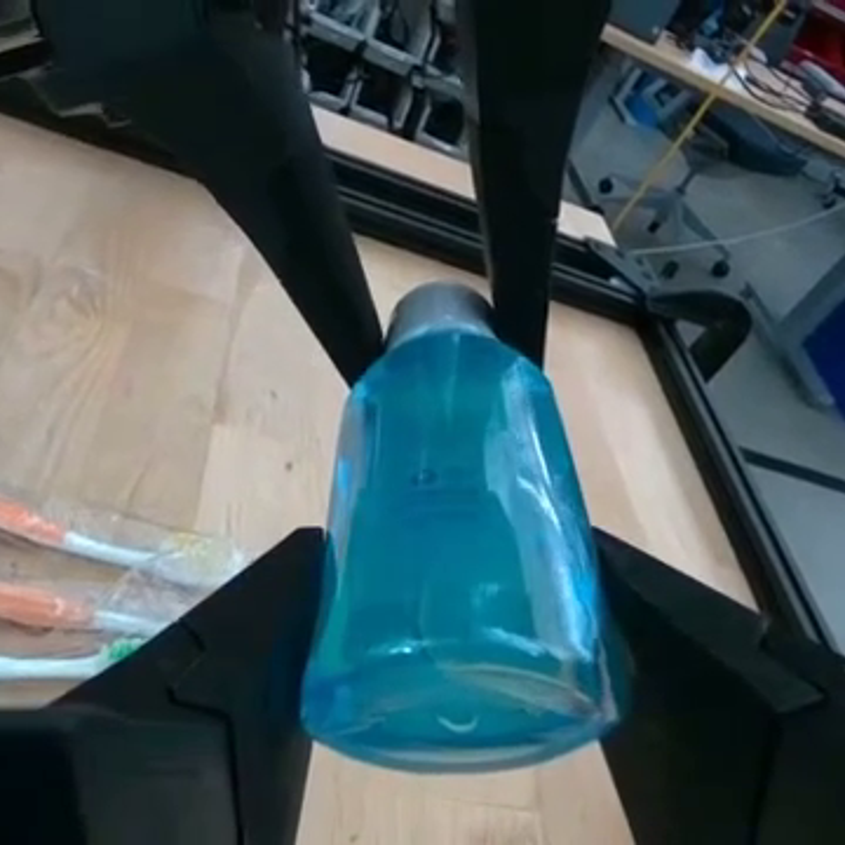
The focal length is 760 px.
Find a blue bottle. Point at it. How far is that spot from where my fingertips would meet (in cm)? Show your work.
Where the fingertips would meet: at (443, 556), depth ≈ 10.9 cm
Blue bottle: at (463, 681), depth ≈ 7.6 cm
Ahead = object depth − fingertip depth = 7.6 − 10.9 = -3.3 cm
Right of the fingertips ≈ -0.1 cm
Down from the fingertips ≈ 0.7 cm
Distance = √(ahead² + right² + down²) = √((-3.3)² + (-0.1)² + 0.7²) = 3.4 cm
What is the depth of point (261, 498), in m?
0.328
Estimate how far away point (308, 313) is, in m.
0.130
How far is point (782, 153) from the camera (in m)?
2.707
